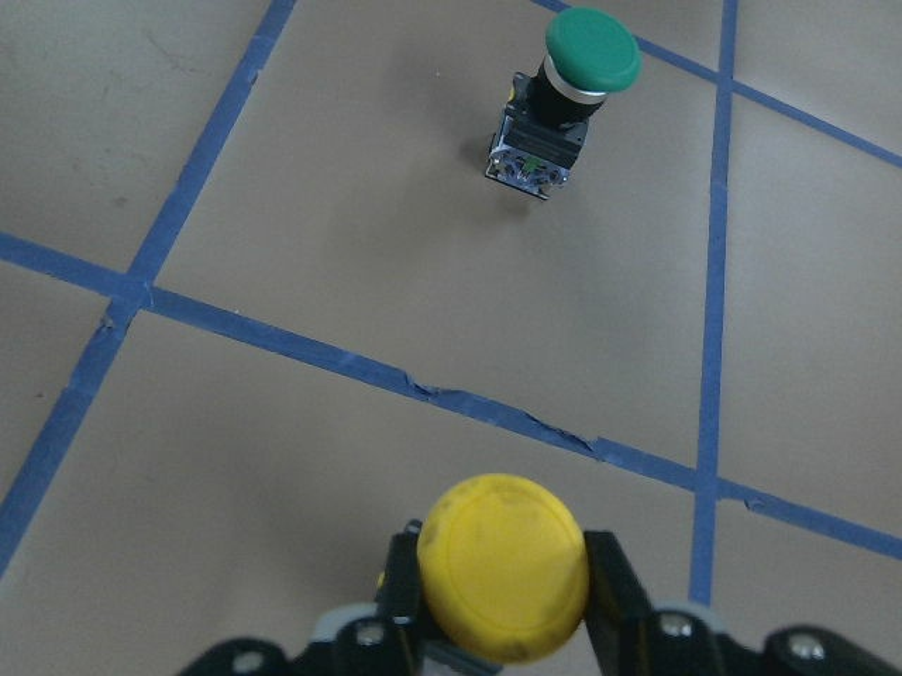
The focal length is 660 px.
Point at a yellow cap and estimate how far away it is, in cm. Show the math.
Pixel: (499, 548)
Edges: (423, 582), (586, 554)
Span in the image = √((586 - 423)² + (582 - 554)²) = 165 px
Physical span ≈ 3.7 cm
Distance = focal length × physical span / span in the image = 660 × 3.7 / 165 = 14.8 cm
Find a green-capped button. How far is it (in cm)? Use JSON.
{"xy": [594, 49], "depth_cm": 24.2}
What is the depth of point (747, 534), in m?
0.271
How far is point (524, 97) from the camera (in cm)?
27.2
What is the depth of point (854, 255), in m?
0.351
